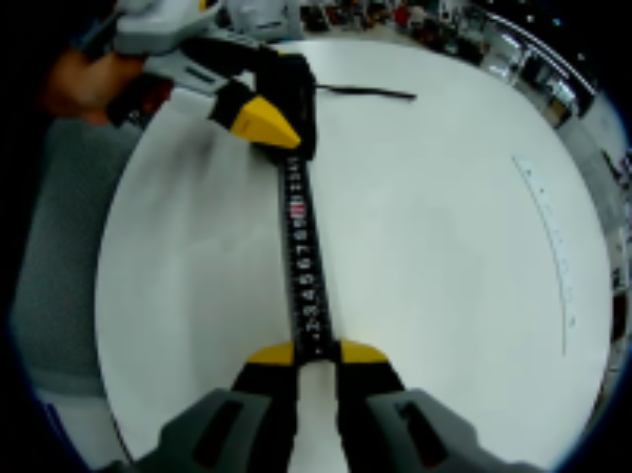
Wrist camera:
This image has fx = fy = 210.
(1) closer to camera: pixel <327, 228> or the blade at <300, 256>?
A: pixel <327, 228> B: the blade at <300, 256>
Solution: B
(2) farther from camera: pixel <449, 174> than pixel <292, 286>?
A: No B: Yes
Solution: B
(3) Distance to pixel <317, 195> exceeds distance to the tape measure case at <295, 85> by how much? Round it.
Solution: 4cm
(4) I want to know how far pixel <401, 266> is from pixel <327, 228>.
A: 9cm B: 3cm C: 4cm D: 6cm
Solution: D
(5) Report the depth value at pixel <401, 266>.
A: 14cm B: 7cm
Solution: A
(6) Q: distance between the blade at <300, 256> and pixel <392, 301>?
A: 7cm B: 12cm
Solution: A
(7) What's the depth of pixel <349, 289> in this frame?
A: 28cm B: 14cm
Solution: B
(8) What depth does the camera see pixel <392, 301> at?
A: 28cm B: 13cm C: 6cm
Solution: B
